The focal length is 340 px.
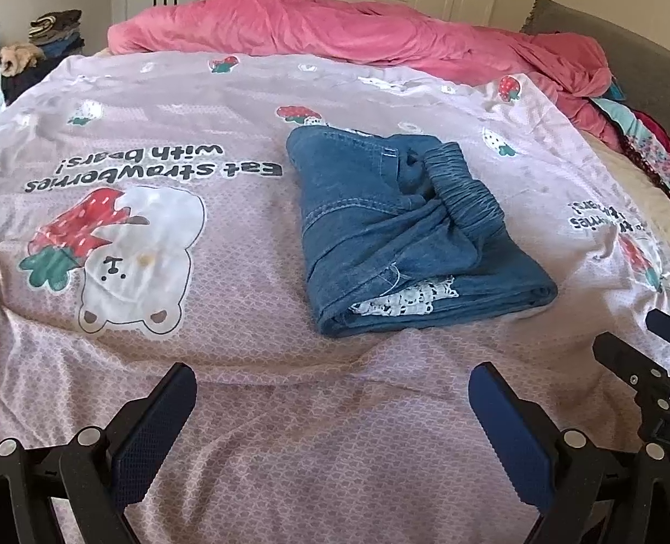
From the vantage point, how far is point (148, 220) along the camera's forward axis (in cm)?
22.7

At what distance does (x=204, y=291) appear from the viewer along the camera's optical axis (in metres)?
0.187

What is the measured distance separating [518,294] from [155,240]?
254 mm

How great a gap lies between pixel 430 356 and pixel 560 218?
0.288 m

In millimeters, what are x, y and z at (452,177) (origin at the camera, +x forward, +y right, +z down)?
(227, 85, -68)

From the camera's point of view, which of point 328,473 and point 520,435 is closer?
point 520,435

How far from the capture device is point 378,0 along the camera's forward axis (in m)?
2.007

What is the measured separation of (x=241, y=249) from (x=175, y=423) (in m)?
0.144

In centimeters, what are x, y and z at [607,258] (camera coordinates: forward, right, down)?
(28.2, 30.2, -1.6)

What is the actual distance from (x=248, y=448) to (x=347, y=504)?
52mm

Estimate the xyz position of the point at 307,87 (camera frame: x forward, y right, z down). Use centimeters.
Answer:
(46.9, -4.2, -28.9)

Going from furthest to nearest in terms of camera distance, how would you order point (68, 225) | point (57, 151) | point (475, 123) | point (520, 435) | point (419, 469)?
point (475, 123), point (57, 151), point (68, 225), point (419, 469), point (520, 435)

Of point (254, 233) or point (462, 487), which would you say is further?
point (254, 233)

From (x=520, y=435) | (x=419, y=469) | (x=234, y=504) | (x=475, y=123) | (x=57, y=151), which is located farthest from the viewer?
(x=475, y=123)

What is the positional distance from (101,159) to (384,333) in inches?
12.22

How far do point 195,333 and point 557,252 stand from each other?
1.053ft

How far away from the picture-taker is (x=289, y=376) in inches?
6.09

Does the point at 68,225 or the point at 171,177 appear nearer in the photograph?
the point at 68,225

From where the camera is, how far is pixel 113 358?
0.143m

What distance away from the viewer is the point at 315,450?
139 mm

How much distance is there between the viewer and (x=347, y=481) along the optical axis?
13.2 centimetres

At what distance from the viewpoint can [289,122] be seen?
1.203ft

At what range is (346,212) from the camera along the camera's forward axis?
183 millimetres
